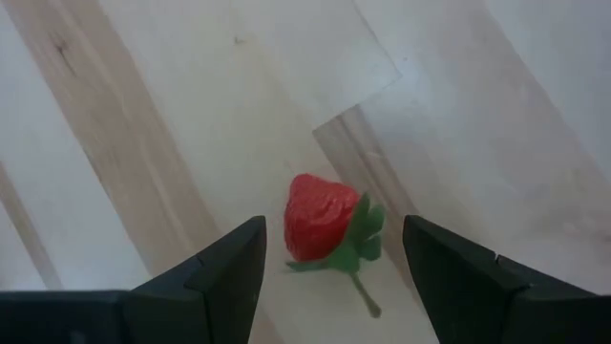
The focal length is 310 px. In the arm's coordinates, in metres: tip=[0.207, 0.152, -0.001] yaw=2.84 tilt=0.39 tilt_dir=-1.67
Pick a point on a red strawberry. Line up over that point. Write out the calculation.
Red strawberry: pixel (323, 200)
Going straight down, the gripper lands at: (337, 227)
Gap right in the image ~ -0.005 m
Gap up in the image ~ 0.010 m
Image right, in the arm's axes = (cos(yaw), sin(yaw)) = (cos(2.84), sin(2.84)) = (-0.955, 0.297)
Image up, in the arm's axes = (-sin(yaw), cos(yaw)) = (-0.297, -0.955)
Move = gap right * image right + gap up * image up = -0.005 * (-0.955, 0.297) + 0.010 * (-0.297, -0.955) = (0.002, -0.011) m
New position = tip + move = (0.207, 0.152) + (0.002, -0.011) = (0.209, 0.141) m
Length of the move = sqrt(0.002**2 + (-0.011)**2) = 0.011 m
Lined up before the move (within 0.02 m)? 0.011 < 0.02, so yes
